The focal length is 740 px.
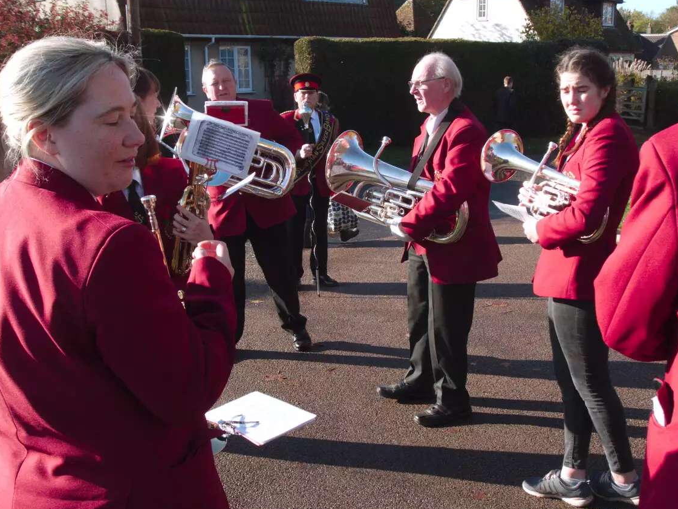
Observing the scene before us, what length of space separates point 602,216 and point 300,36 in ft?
66.2

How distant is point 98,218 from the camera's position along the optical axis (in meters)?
1.50

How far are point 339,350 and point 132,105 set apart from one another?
3.86 metres

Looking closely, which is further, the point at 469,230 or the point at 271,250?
the point at 271,250

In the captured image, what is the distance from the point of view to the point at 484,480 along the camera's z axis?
3589mm

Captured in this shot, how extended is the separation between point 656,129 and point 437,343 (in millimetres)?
17927

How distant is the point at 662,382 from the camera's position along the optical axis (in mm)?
1717

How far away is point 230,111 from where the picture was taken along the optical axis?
4.24m

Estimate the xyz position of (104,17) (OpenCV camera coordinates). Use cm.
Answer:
(-479, -486, 1553)

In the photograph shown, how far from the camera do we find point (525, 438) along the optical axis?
3.99 meters

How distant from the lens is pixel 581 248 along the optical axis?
10.2 ft

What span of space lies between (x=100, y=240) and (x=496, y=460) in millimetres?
2859

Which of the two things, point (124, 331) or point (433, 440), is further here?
point (433, 440)

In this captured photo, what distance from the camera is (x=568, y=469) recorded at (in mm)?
3346

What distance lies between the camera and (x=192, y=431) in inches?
68.9

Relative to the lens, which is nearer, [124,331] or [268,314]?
[124,331]

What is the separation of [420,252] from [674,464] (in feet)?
8.60

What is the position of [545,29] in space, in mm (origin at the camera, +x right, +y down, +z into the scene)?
(7045, -7684, 24916)

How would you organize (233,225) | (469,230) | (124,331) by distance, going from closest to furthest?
(124,331), (469,230), (233,225)

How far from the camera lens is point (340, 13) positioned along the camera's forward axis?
911 inches

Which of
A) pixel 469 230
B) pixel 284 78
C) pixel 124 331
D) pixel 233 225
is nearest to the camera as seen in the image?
pixel 124 331

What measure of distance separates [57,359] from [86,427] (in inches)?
6.3

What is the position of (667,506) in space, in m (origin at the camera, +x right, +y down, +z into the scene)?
(0.70, 0.54, 1.53)
